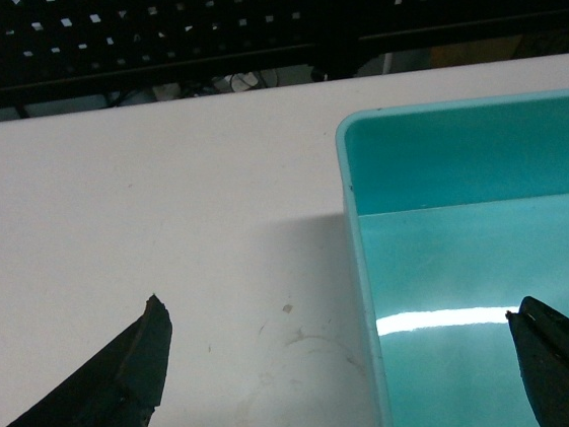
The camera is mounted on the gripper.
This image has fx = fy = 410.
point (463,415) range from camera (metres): 0.22
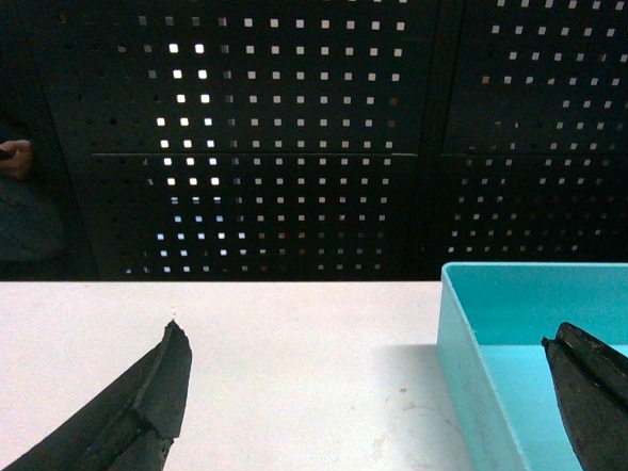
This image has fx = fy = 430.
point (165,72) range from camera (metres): 0.66
